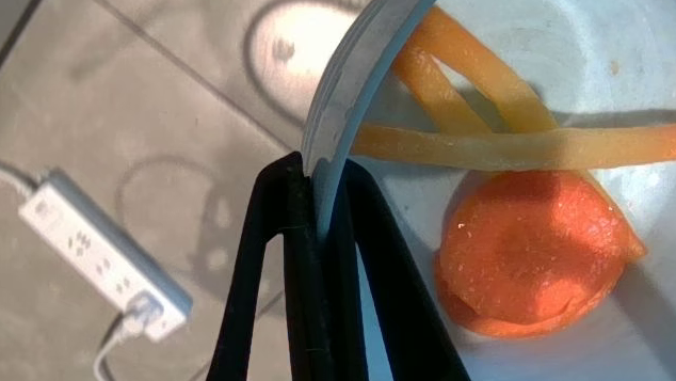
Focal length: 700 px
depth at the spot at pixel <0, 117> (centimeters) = 65.0
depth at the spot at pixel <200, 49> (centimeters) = 63.2
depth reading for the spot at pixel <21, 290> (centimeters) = 72.7
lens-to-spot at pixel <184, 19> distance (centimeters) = 62.2
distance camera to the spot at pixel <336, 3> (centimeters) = 62.0
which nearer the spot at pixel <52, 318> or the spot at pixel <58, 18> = spot at pixel <58, 18>
